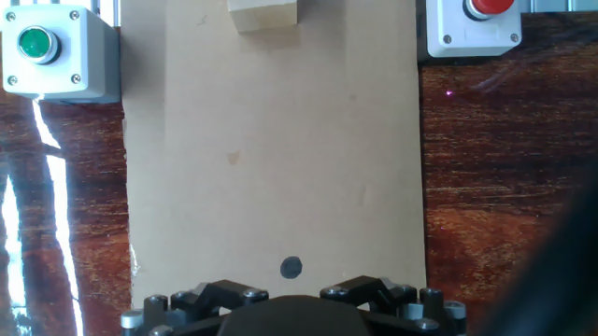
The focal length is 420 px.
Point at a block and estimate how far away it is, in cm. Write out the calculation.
Position in the image: (249, 19)
Endpoints: (231, 16), (296, 16)
Size in the image = 296 - 231 = 65 px
Real size ≈ 6.2 cm
Depth = focal length × real size / size in the image = 420 × 6.2 / 65 = 40.1 cm
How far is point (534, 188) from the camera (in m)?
0.427
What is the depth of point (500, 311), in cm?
42.6
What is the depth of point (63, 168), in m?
0.417
